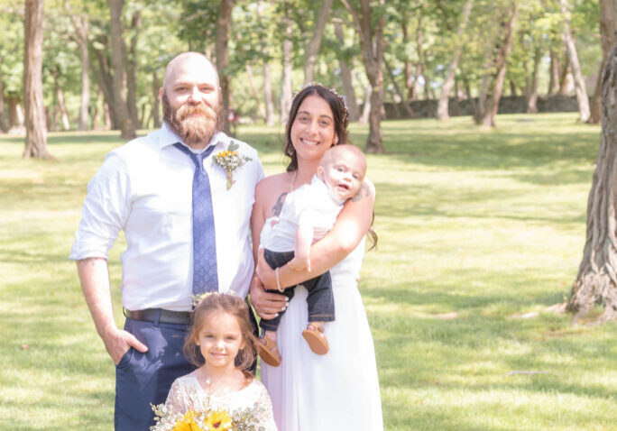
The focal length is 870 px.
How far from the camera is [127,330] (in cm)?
401

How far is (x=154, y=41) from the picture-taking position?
40688 mm

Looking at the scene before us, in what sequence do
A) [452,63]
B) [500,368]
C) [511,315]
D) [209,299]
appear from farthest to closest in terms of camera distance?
1. [452,63]
2. [511,315]
3. [500,368]
4. [209,299]

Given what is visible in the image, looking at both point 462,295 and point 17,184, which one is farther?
point 17,184

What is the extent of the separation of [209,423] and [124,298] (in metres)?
0.83

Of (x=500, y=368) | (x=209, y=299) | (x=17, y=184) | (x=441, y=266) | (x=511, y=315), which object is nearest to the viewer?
(x=209, y=299)

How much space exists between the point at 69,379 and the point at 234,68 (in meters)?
19.1

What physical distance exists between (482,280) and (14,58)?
47262 mm

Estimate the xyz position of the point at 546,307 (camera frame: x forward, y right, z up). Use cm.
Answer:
(913, 249, -97)

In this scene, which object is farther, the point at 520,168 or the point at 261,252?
the point at 520,168

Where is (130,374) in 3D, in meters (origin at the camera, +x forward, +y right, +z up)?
(3.91, -0.80, -0.71)

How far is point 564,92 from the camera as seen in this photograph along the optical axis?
2474 inches

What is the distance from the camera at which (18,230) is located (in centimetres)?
1469

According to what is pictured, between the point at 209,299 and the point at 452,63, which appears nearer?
the point at 209,299

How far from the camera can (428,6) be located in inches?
1074

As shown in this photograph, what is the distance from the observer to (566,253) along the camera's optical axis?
40.1ft

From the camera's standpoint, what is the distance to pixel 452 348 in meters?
7.90

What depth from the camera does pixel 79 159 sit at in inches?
1067

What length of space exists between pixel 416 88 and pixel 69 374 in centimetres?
5492

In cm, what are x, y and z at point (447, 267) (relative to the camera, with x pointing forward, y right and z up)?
(1150, 184, -68)

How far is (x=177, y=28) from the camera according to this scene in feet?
96.7

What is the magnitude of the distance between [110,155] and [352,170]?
3.60 ft

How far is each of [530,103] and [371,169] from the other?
3500 cm
